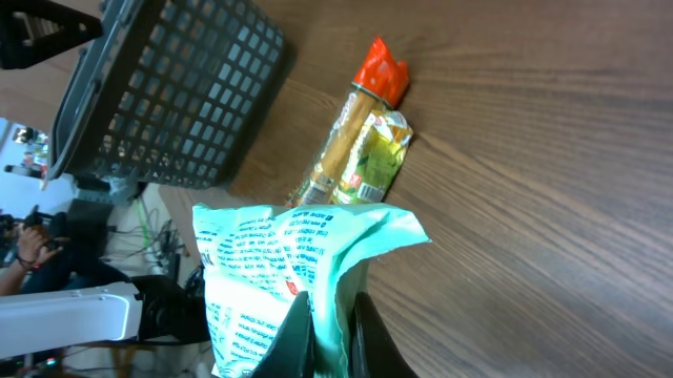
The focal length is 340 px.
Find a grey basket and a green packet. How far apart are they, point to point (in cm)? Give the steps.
Grey basket: pixel (171, 80), depth ≈ 52.6 cm
Green packet: pixel (384, 138), depth ≈ 41.7 cm
Difference in the image plane ≈ 33.0 cm
Depth difference = 52.6 − 41.7 = 10.9 cm
Straight-line distance = √(difference in the image plane² + depth difference²) = √(33.0² + 10.9²) = 34.8 cm
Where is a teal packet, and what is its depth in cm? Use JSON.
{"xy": [279, 251], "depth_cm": 10.7}
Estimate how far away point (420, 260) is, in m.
0.38
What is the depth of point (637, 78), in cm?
29.5
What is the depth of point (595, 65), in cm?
31.9
